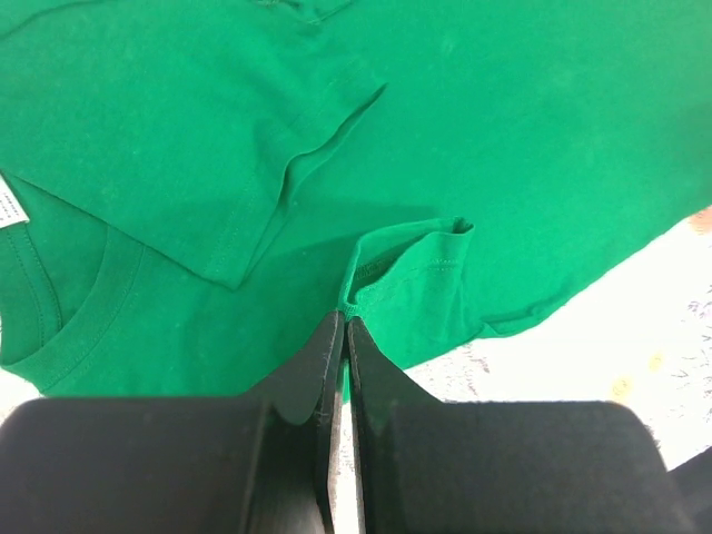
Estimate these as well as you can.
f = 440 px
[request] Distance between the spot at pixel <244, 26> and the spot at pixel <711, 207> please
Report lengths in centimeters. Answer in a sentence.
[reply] The spot at pixel <244, 26> and the spot at pixel <711, 207> are 41.5 centimetres apart.
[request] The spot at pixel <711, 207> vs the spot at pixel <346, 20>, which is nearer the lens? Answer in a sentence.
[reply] Of the spot at pixel <711, 207> and the spot at pixel <346, 20>, the one in front from the camera's view is the spot at pixel <346, 20>.
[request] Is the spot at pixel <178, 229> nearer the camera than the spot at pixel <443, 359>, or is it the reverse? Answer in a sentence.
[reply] Of the spot at pixel <443, 359> and the spot at pixel <178, 229>, the one nearer the lens is the spot at pixel <178, 229>.
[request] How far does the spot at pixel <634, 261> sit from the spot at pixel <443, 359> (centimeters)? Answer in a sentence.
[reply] The real-world distance between the spot at pixel <443, 359> and the spot at pixel <634, 261> is approximately 19.2 centimetres.
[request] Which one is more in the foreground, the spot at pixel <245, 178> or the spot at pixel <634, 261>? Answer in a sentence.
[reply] Out of the spot at pixel <245, 178> and the spot at pixel <634, 261>, closest to the camera is the spot at pixel <245, 178>.
